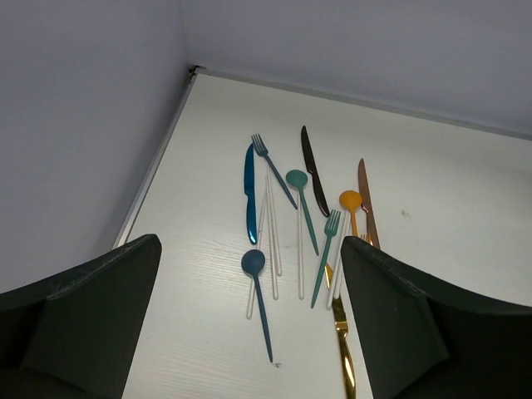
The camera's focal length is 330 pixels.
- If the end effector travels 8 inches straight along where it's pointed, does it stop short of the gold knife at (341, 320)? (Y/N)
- N.
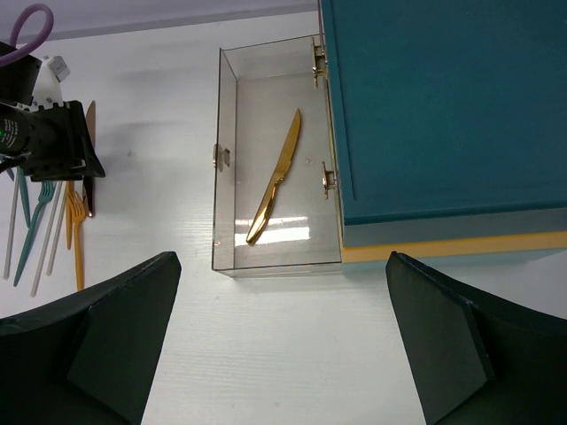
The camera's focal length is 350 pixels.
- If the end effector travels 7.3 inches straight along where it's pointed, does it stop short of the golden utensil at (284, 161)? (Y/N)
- Y.
